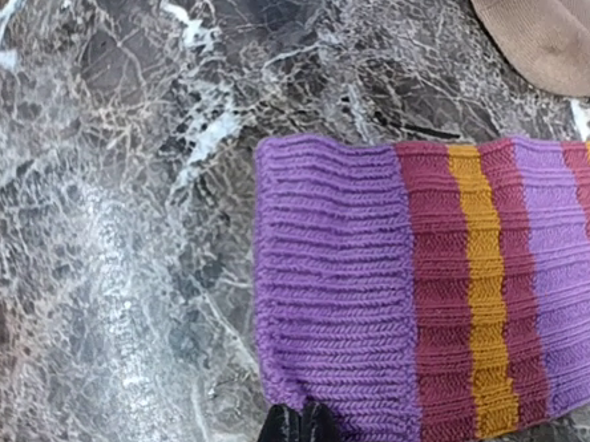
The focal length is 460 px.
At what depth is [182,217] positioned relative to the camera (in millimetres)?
119

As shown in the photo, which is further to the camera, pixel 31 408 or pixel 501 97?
pixel 501 97

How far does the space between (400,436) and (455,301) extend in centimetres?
3.4

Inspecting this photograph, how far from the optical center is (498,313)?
104mm

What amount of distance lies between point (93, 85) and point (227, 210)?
0.065m

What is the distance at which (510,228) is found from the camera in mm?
111

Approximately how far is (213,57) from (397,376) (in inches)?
4.28

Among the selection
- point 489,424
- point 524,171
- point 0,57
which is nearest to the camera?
point 489,424

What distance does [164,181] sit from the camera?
0.123 meters

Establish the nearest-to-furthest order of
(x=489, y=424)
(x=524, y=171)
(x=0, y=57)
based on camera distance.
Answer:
(x=489, y=424)
(x=524, y=171)
(x=0, y=57)

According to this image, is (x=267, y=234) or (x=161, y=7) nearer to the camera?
(x=267, y=234)

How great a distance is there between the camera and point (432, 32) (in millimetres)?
144

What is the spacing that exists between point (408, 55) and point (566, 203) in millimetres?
69

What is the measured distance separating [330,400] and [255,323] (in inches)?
0.96

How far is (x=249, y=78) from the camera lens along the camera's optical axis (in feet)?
0.444

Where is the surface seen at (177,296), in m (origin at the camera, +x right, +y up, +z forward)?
(-0.030, -0.019, 0.112)

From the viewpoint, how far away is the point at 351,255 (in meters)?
0.108

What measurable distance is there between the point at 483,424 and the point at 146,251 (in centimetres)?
9.5

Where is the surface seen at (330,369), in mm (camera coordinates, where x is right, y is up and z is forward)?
(8, -33, 98)

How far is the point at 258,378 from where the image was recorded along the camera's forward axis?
0.344ft

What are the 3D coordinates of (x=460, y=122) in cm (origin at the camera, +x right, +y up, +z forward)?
(5.1, 3.0, 13.1)

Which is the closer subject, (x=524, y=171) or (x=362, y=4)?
(x=524, y=171)

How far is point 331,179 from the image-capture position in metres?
0.113
